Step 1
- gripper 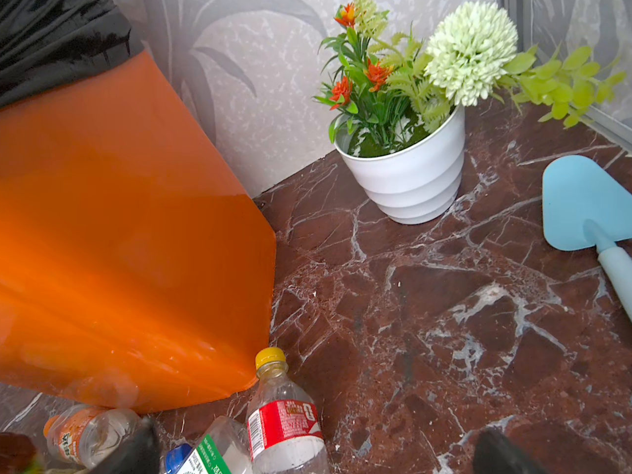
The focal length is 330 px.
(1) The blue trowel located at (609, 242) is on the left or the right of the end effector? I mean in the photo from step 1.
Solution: right
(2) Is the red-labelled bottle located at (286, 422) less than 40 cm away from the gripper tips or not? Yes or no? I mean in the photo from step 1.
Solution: Yes
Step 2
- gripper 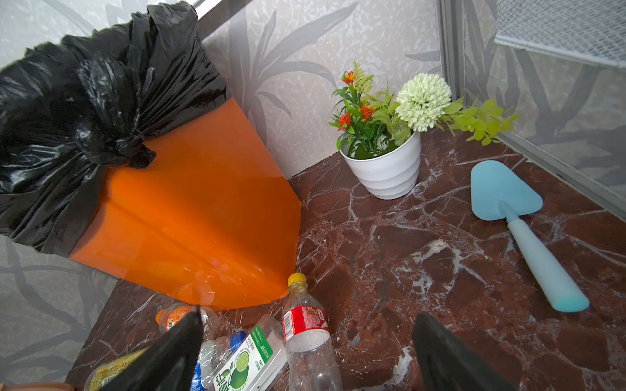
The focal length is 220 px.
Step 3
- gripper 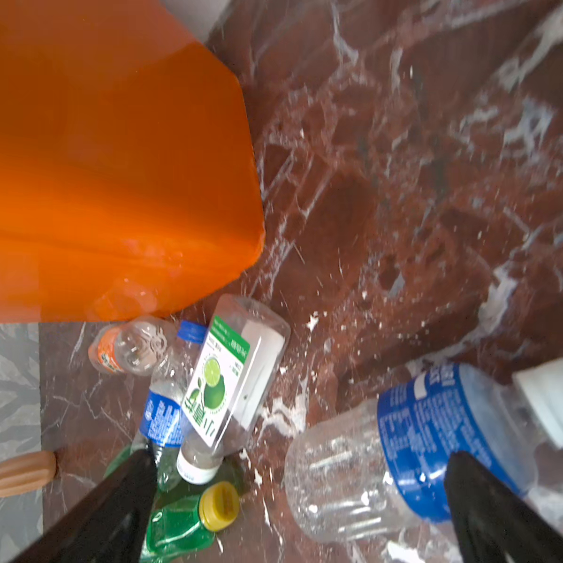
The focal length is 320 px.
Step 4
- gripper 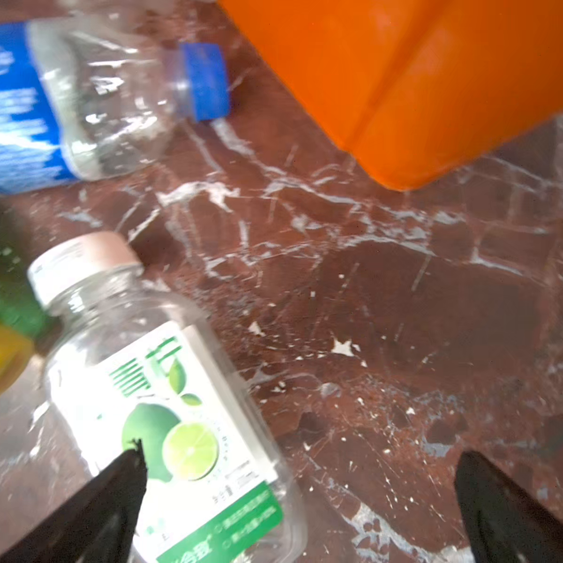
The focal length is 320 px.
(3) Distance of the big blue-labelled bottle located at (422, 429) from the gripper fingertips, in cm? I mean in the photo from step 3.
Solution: 8.1
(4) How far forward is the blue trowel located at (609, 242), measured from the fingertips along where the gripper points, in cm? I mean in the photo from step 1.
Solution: 18.2
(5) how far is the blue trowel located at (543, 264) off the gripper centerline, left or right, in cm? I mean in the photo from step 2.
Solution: right 25.5
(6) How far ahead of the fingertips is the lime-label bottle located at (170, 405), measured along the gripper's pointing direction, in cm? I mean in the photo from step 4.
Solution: 3.6
